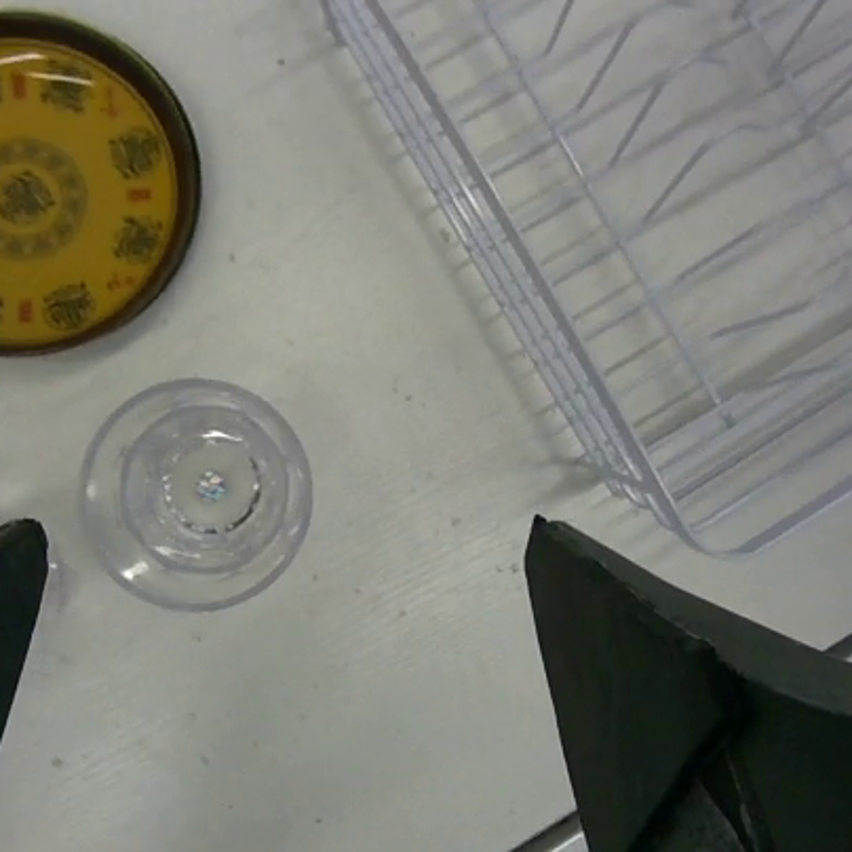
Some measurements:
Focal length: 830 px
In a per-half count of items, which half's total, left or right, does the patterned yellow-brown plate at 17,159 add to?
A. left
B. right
A
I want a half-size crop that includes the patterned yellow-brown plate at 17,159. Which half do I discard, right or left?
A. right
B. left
A
